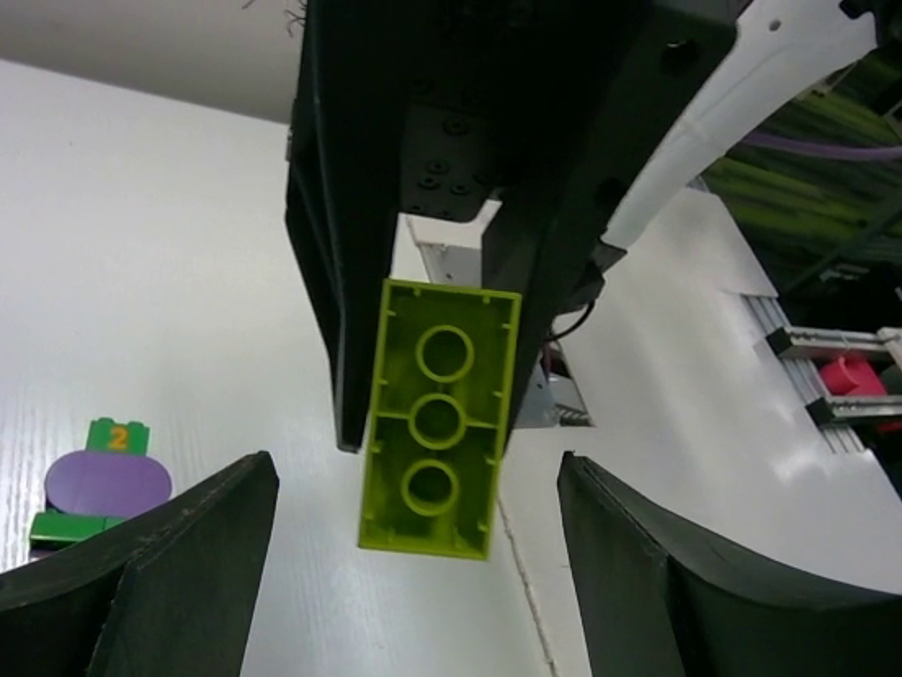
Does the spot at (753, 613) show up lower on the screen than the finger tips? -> Yes.
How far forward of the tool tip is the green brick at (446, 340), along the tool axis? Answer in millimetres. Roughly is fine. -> That'd be 24 mm.
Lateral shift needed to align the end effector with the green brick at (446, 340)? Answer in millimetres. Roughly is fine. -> Approximately 8 mm right.
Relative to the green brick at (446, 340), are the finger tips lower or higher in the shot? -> The finger tips are lower in the shot.
